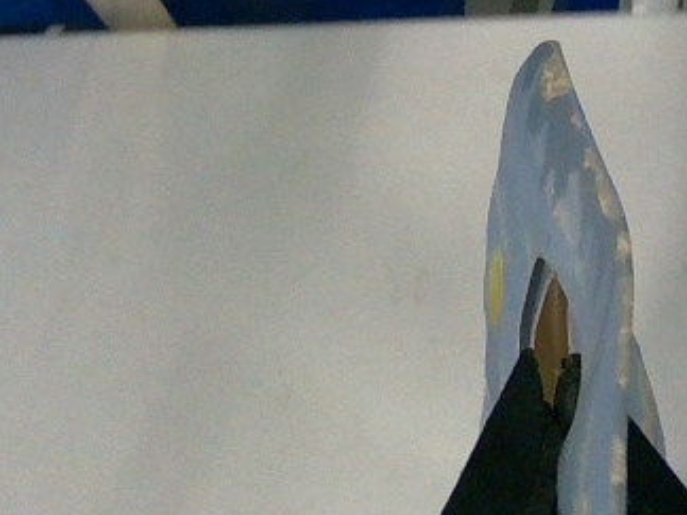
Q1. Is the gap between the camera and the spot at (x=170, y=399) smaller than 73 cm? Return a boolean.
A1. True

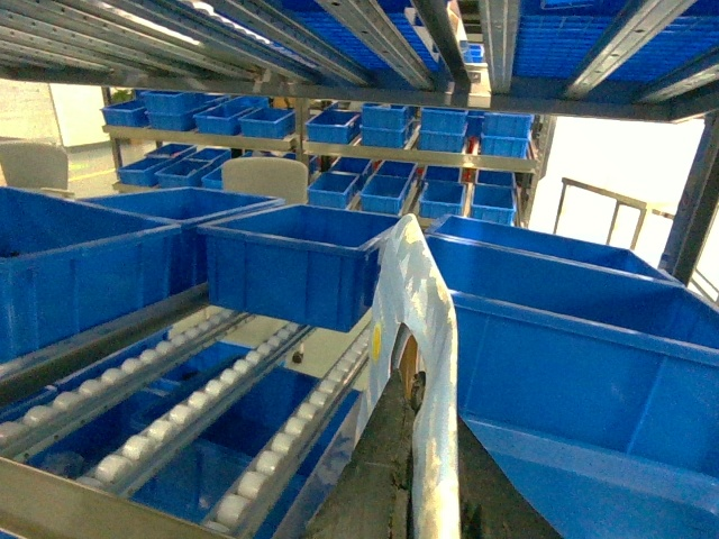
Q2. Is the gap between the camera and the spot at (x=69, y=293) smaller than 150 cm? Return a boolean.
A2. True

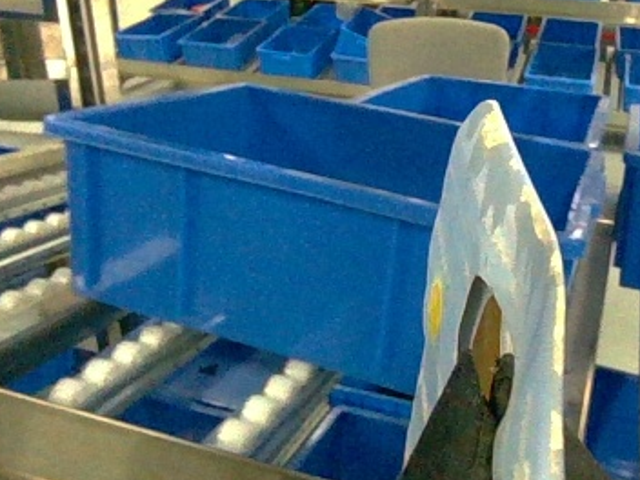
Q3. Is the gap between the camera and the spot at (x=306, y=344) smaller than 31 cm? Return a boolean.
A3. False

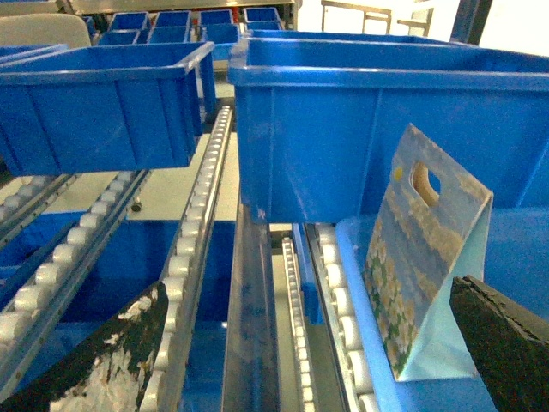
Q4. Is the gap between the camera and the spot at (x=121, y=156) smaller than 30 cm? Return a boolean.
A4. False

